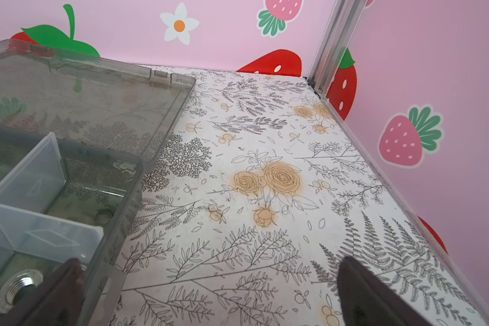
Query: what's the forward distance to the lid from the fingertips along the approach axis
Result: about 24.9 cm
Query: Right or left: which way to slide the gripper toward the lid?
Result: left
